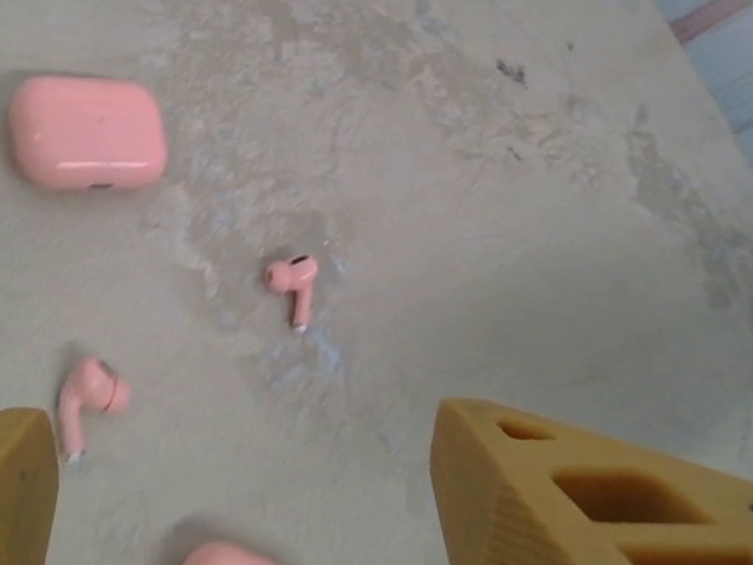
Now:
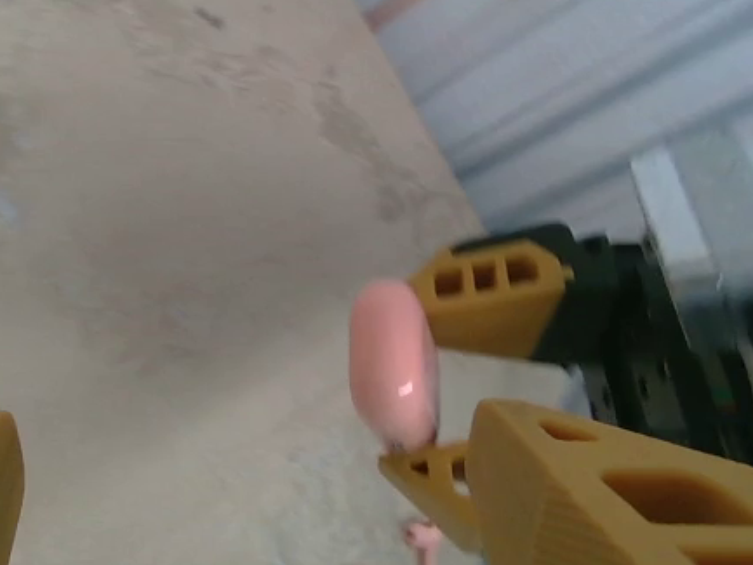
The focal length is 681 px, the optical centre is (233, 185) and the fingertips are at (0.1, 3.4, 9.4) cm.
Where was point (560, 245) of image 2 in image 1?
out of view
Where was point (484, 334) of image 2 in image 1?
out of view
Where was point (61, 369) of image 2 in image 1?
[392, 543]
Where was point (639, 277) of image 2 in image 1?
out of view
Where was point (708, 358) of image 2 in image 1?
out of view
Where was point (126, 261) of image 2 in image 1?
[446, 399]
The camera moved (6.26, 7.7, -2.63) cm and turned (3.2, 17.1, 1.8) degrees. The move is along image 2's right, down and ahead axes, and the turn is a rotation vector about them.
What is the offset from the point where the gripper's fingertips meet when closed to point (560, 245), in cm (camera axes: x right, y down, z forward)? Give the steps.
Same point in image 1: out of view, so can't triangulate
Estimated depth ~ 22.0 cm
Right of the camera = (x - centre x) * depth / focal length = (560 - 233) * 22.0 / 681 = 10.6 cm
Down from the camera = (y - centre y) * depth / focal length = (245 - 185) * 22.0 / 681 = 1.9 cm
Offset = (right, down, depth) - fingertips = (10.6, 1.9, 22.0) - (0.1, 3.4, 9.4) = (10.5, -1.5, 12.6) cm
Is that point where the fingertips would close? no
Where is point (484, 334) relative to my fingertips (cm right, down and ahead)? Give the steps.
Same point in image 1: out of view, so can't triangulate
Estimated depth ~ 23.5 cm
Right of the camera = (x - centre x) * depth / focal length = (484 - 233) * 23.5 / 681 = 8.7 cm
Down from the camera = (y - centre y) * depth / focal length = (334 - 185) * 23.5 / 681 = 5.1 cm
Offset = (right, down, depth) - fingertips = (8.7, 5.1, 23.5) - (0.1, 3.4, 9.4) = (8.6, 1.7, 14.1) cm
Is that point where the fingertips would close? no
